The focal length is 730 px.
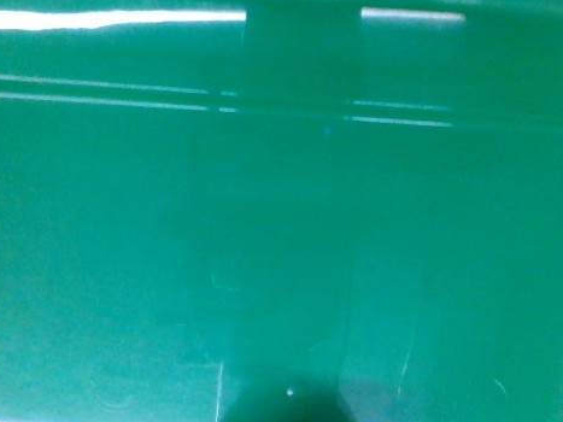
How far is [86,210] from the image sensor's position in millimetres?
294

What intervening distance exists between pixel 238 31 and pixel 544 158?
13.1cm

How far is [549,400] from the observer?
30.6cm

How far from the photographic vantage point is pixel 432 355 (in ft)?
0.994

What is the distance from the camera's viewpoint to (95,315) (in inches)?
11.77

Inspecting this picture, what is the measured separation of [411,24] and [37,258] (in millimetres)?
174

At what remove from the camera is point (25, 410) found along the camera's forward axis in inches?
11.94

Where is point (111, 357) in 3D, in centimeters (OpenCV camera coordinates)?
(-6.9, 6.0, 30.1)

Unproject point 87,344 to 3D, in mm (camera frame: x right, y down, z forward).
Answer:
(-79, 54, 300)

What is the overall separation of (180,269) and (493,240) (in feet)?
0.416

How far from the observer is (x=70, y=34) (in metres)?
0.285

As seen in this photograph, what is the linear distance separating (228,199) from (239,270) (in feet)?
0.096

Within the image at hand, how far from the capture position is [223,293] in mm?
299

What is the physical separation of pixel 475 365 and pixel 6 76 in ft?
0.720

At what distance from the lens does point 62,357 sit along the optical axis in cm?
30.1

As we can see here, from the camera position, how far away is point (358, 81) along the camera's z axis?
0.289m

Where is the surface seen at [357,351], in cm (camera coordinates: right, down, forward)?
(3.1, 5.7, 30.2)

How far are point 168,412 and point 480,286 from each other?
0.138m
